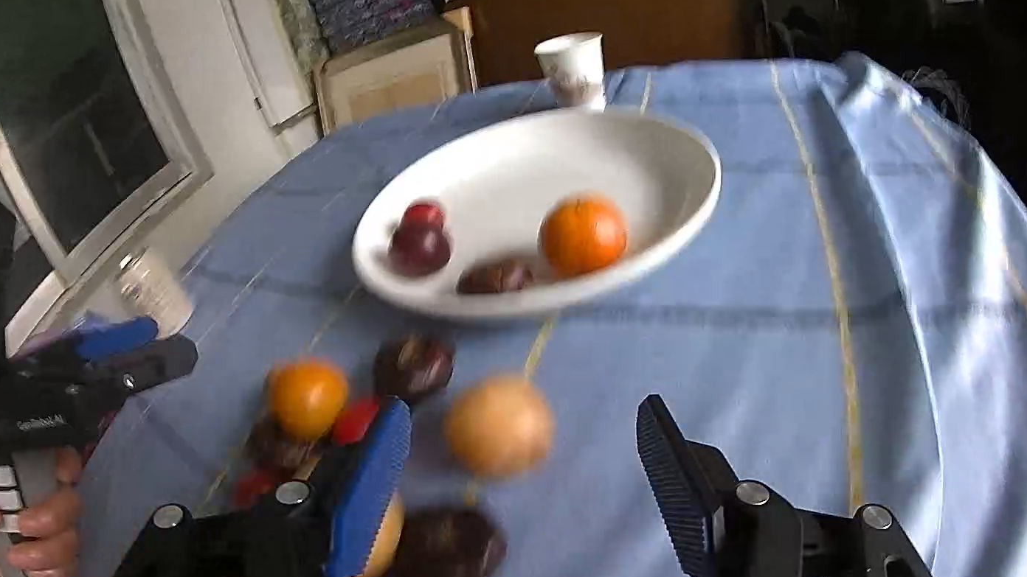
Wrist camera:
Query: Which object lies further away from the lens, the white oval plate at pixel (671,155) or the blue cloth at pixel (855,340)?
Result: the white oval plate
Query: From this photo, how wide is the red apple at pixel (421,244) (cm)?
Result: 3.9 cm
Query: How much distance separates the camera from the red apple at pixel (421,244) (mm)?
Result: 275 mm
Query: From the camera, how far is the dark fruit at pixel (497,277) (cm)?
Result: 23.3 cm
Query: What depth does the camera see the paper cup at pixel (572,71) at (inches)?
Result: 17.3 in
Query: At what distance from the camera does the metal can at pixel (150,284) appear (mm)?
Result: 325 mm
